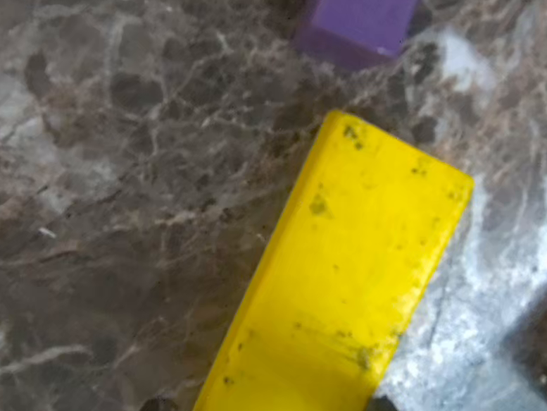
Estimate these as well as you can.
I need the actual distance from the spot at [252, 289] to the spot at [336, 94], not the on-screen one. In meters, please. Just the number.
0.042
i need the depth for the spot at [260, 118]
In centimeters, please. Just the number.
10.0
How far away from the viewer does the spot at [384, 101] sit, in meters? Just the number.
0.100
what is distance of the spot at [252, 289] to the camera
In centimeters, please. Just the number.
8.9
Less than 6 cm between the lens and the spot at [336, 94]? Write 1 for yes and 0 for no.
0
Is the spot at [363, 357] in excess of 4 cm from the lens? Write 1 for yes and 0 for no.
1
